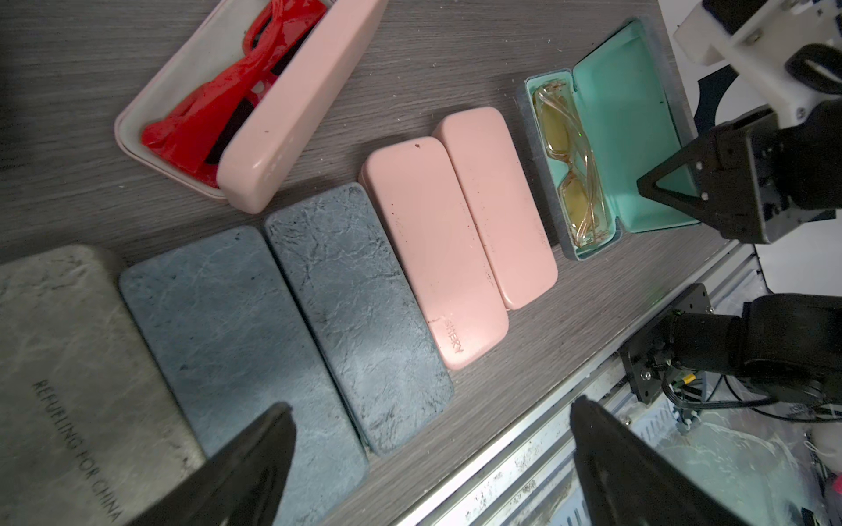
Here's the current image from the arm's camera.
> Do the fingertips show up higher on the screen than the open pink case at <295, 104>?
No.
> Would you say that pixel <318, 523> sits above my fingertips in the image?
No.
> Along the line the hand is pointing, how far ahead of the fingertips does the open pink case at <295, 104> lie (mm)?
I'd say 89mm.
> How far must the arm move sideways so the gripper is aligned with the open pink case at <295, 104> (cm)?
Approximately 6.2cm left.
